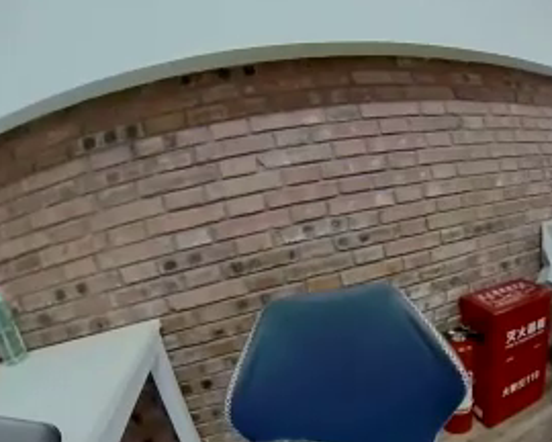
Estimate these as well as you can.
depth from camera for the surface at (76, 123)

around 857 millimetres

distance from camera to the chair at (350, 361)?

around 525 millimetres

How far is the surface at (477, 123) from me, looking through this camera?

around 1087 millimetres

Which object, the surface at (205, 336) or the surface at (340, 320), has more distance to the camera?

the surface at (205, 336)

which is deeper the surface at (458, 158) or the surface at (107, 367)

the surface at (458, 158)

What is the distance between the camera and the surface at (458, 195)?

around 1065 millimetres

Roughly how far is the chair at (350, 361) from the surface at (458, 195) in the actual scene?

around 850 millimetres

